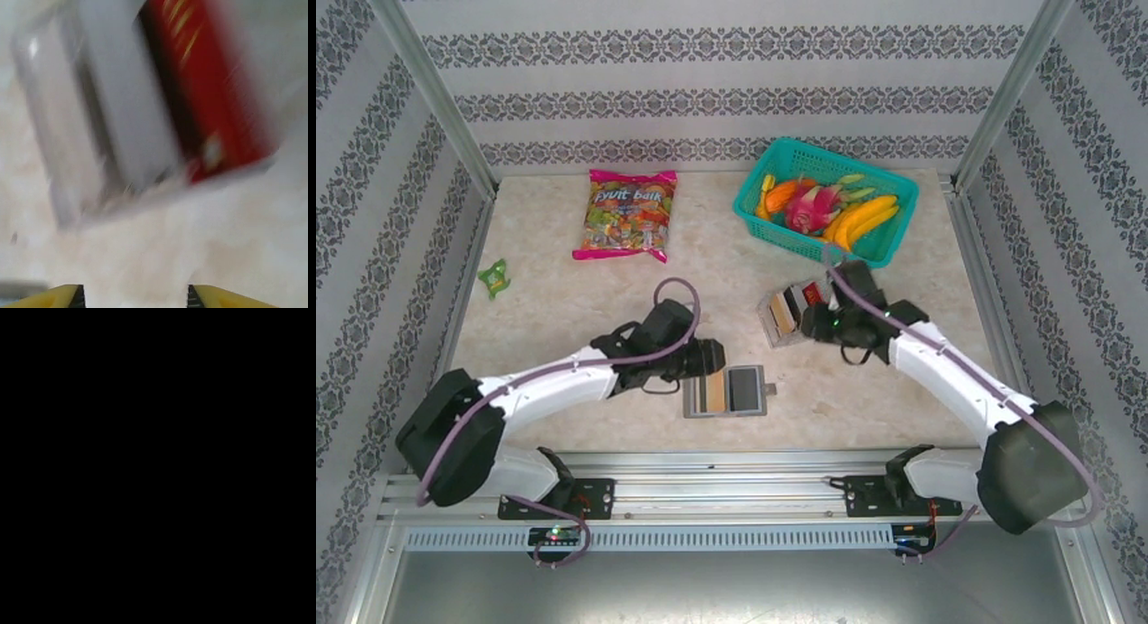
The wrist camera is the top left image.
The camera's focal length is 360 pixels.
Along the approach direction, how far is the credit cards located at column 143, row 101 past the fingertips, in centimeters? ~6.2 centimeters
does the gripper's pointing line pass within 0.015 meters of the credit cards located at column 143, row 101 no
